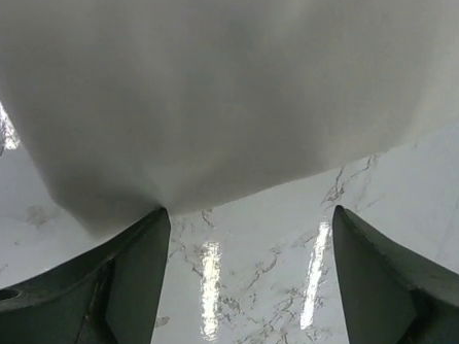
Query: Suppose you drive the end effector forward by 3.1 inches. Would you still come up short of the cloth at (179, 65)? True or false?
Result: false
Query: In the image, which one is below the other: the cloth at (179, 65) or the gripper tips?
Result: the gripper tips
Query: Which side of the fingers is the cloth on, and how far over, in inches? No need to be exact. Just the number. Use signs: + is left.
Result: +1
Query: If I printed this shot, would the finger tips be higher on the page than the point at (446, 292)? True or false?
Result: true
